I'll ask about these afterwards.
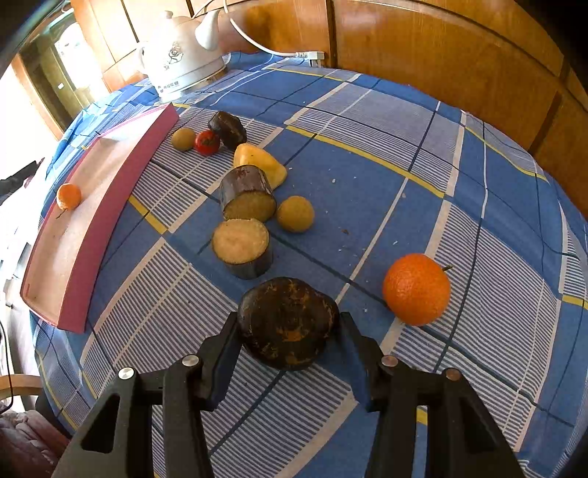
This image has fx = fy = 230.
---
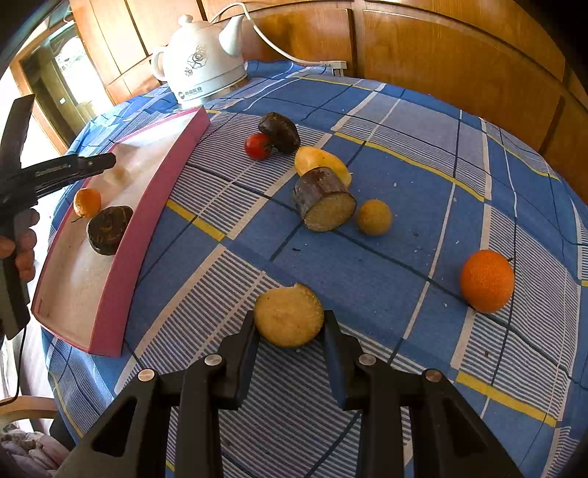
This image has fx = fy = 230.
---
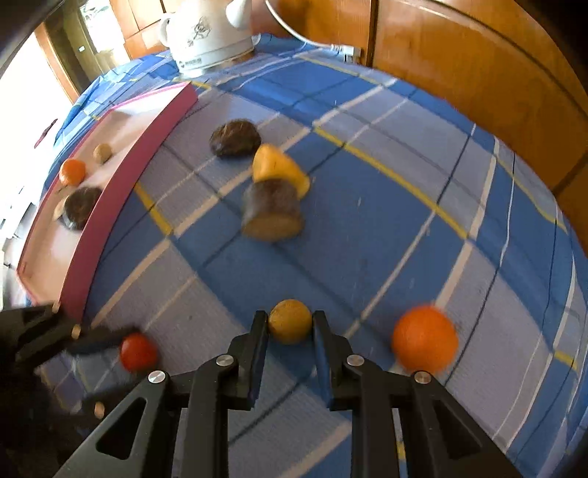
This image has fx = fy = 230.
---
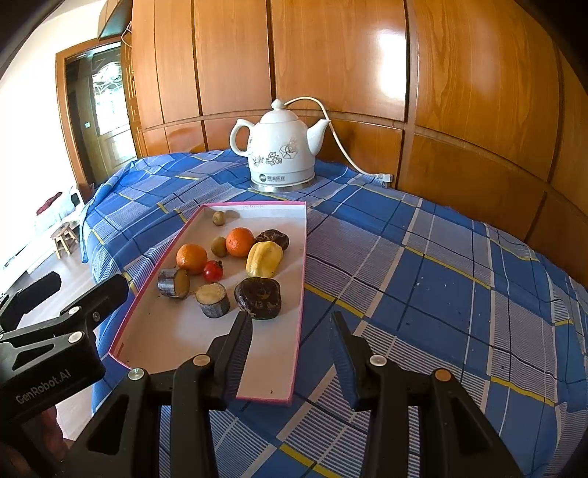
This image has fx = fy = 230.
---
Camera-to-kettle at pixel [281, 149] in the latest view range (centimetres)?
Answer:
40.9
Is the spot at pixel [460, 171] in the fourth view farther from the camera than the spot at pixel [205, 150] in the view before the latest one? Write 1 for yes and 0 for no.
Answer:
1
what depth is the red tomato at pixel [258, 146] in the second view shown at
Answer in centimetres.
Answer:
18.3
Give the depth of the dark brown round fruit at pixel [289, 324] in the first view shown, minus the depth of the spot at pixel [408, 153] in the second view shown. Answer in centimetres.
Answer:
-7.9
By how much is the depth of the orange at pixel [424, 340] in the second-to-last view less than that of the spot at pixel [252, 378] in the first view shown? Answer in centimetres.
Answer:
2.3
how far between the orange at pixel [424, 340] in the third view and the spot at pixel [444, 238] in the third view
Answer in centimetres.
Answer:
9.0
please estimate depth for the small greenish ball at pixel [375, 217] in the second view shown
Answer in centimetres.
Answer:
13.3
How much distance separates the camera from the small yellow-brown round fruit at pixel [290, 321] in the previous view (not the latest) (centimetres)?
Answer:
10.7
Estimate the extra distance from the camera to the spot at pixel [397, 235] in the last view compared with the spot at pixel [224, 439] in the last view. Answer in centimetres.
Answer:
19.9
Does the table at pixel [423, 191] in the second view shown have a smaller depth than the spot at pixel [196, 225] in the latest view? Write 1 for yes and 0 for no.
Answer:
1
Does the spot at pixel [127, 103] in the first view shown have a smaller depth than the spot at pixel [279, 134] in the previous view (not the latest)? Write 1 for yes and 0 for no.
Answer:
0
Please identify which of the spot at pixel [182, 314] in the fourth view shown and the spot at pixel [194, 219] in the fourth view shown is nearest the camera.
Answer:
spot at pixel [182, 314] in the fourth view shown
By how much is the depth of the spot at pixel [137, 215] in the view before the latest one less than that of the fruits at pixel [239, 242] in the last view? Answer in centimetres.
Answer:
12.4
